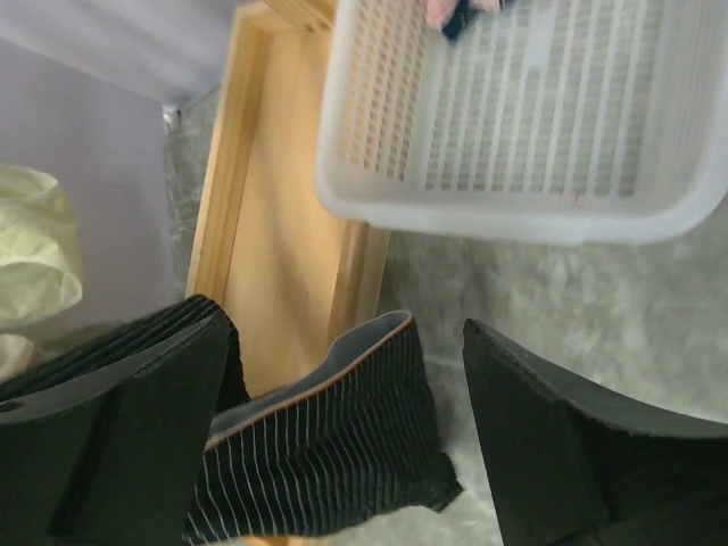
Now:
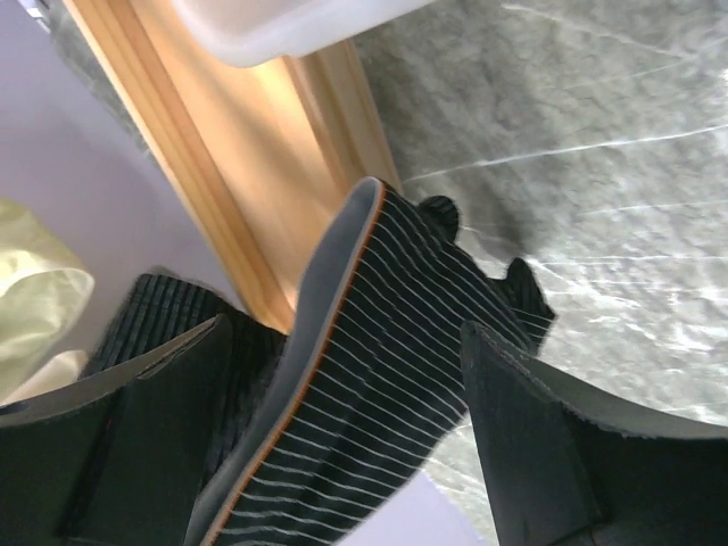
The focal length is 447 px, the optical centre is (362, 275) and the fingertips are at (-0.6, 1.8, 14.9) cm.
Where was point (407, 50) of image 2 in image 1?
[419, 266]
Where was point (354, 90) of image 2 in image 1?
[374, 270]
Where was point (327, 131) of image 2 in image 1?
[347, 283]
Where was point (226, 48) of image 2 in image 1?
[333, 200]
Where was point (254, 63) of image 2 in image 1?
[345, 215]
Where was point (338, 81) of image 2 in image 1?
[369, 259]
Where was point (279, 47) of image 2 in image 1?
[368, 215]
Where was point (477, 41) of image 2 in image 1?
[463, 282]
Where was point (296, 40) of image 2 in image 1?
[380, 217]
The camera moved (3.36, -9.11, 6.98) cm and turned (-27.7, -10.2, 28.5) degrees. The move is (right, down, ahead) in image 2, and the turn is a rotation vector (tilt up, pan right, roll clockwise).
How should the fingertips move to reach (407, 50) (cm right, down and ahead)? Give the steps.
In image 1: (419, 266)
Lens distortion: small
Corrected for the turn = (419, 266) rotated by (27.7, 10.2, -28.5) degrees = (442, -24)
Disparity in y = -24 - 50 = -74 px
Pixels from centre = -24 - 275 = -299 px
Depth = (focal length × move down - pixels from centre × move ahead) / disparity = (447 × (-9.11) - (-299) × 6.98) / (-74) = (-4072.17 - (-2087.02)) / (-74) = -1985.15 / (-74) = 26.8 cm
Right of the camera ≈ 2.8 cm
Down from the camera ≈ -13.6 cm
Offset = (right, down, depth) - fingertips = (2.8, -13.6, 26.8) - (-0.6, 1.8, 14.9) = (3.4, -15.4, 11.9) cm
If I closed now, would that point be between the fingertips? no
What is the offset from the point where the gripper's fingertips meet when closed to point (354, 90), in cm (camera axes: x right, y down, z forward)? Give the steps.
In image 1: (374, 270)
Lens distortion: small
Corrected for the turn = (374, 270) rotated by (27.7, 10.2, -28.5) degrees = (396, 13)
Disparity in y = 13 - 90 = -77 px
Pixels from centre = 13 - 275 = -262 px
Depth = (focal length × move down - pixels from centre × move ahead) / disparity = (447 × (-9.11) - (-262) × 6.98) / (-77) = (-4072.17 - (-1828.76)) / (-77) = -2243.41 / (-77) = 29.1 cm
Right of the camera ≈ -0.5 cm
Down from the camera ≈ -12.2 cm
Offset = (right, down, depth) - fingertips = (-0.5, -12.2, 29.1) - (-0.6, 1.8, 14.9) = (0.1, -14.0, 14.2) cm
If I closed now, would that point be between the fingertips? no
